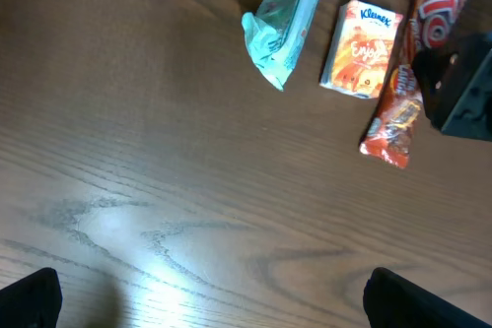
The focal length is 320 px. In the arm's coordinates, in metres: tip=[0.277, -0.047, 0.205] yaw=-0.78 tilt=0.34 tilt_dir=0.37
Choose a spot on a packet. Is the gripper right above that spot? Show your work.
Packet: pixel (278, 27)
Going straight down, the gripper lands at: (178, 174)
Error right in the picture: about 0.081 m
Error up in the picture: about 0.130 m
Picture right, in the arm's axes = (cos(yaw), sin(yaw)) = (cos(-0.78), sin(-0.78)) = (0.711, -0.703)
Picture up, in the arm's axes = (-sin(yaw), cos(yaw)) = (0.703, 0.711)
Move = error right * picture right + error up * picture up = 0.081 * (0.711, -0.703) + 0.130 * (0.703, 0.711) = (0.149, 0.035) m
Target = tip + move = (0.277, -0.047) + (0.149, 0.035) = (0.426, -0.012) m
Distance to move = sqrt(0.149^2 + 0.035^2) = 0.153 m
Lined up (within 0.02 m)? 0.153 >= 0.02, so no
